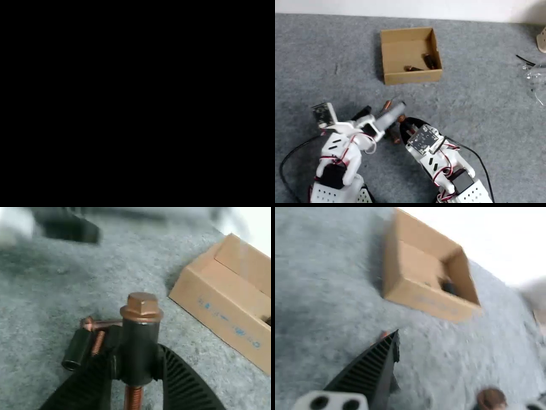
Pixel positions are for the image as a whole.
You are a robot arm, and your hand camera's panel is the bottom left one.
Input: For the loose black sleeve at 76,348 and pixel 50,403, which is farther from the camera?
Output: the loose black sleeve at 76,348
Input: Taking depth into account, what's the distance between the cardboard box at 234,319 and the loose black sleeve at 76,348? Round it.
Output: 16 cm
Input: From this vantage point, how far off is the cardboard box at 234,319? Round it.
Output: 24 cm
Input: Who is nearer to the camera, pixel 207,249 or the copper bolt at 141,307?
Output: the copper bolt at 141,307
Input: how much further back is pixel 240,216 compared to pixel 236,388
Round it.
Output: 19 cm
